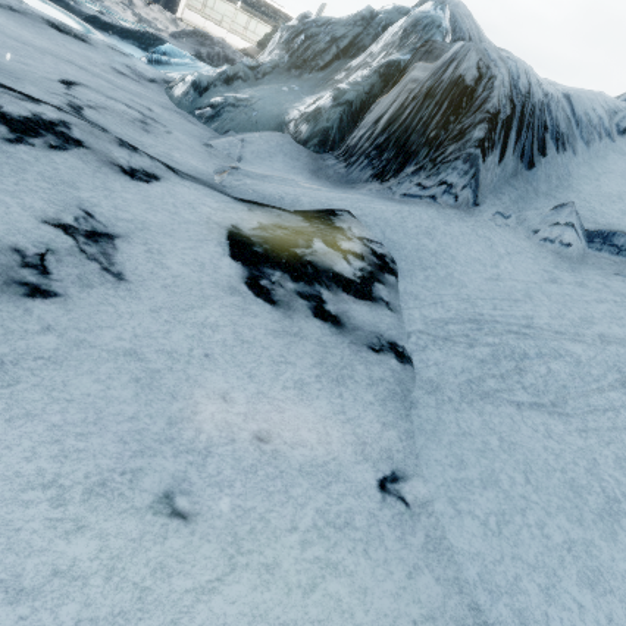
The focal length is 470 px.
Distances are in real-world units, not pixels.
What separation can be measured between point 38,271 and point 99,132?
2.37 meters

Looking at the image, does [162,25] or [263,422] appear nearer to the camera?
[263,422]

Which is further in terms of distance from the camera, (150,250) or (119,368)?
(150,250)

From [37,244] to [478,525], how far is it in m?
2.83

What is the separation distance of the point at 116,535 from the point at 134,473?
0.27 m

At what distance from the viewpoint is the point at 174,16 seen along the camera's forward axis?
34.5m

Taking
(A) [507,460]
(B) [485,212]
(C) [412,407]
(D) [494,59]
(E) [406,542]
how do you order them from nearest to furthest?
(E) [406,542] < (A) [507,460] < (C) [412,407] < (B) [485,212] < (D) [494,59]

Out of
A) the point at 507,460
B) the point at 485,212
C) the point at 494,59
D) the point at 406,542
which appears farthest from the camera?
the point at 494,59

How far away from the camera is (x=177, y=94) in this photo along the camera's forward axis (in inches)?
416

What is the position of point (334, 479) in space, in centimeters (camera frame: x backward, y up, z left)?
(-234, -83, -10)

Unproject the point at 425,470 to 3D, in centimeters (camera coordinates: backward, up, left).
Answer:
(-269, -89, -63)

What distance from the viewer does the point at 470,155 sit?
6.77m

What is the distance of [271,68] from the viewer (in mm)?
10902

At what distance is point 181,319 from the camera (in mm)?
2823

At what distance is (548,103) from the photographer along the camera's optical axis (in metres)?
8.13

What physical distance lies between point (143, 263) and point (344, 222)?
9.40 ft

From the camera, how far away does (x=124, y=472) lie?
1837mm

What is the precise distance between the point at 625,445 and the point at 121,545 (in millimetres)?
3142

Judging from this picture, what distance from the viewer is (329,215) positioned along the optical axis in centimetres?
554

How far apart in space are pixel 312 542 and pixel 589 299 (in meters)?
4.31

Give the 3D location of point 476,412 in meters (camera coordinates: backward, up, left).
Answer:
(-3.27, -0.68, -1.11)

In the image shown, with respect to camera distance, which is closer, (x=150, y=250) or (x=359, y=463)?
(x=359, y=463)

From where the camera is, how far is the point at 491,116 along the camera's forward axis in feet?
22.7
